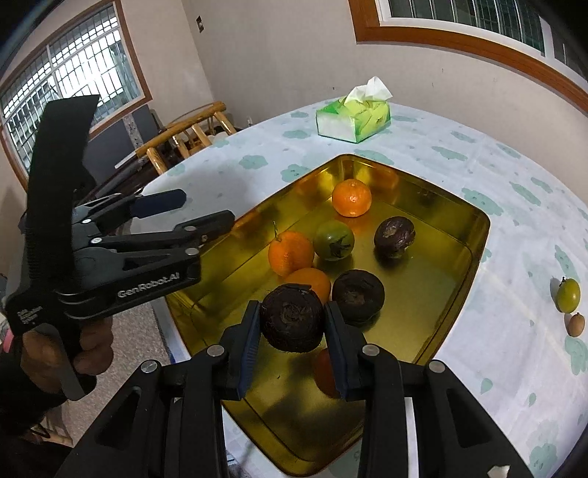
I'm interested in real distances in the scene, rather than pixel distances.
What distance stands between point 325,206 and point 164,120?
271.5cm

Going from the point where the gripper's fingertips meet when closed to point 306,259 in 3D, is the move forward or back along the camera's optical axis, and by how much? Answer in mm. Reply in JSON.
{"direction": "forward", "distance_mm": 53}

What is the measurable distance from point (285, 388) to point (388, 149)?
0.364 meters

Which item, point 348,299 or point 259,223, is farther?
point 259,223

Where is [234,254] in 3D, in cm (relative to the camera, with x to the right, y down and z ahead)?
(-5.4, 0.4, 20.5)

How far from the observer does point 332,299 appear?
163 millimetres

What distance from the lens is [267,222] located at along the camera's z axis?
21.4 cm

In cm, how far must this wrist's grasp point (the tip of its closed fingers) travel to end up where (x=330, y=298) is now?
4.7

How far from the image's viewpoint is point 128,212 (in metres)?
0.153

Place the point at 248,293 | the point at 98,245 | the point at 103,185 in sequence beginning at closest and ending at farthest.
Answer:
the point at 98,245
the point at 248,293
the point at 103,185

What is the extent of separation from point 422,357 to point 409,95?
2.887ft

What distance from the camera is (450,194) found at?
0.536 ft

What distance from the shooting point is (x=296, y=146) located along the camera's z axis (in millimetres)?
383

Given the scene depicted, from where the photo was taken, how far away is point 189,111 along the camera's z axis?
2.082 meters

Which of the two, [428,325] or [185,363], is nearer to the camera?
[185,363]

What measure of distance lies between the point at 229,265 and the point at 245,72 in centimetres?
182.6

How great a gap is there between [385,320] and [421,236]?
9.8 centimetres

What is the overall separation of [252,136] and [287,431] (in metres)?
0.528

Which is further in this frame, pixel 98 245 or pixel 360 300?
pixel 360 300

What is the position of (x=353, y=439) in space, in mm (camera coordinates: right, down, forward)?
(40, 122, 105)

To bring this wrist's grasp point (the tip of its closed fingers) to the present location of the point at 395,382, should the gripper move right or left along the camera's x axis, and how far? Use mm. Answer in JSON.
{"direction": "right", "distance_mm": 31}

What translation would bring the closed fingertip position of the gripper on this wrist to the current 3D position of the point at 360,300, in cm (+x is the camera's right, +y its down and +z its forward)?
(4.6, -0.1, 2.1)

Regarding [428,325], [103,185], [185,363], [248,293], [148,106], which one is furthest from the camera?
[148,106]

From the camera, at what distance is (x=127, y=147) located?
169.0 cm

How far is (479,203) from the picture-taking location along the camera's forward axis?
0.214 m

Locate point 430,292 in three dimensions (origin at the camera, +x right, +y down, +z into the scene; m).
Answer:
(0.116, 0.035, 0.162)

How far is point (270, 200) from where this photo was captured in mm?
204
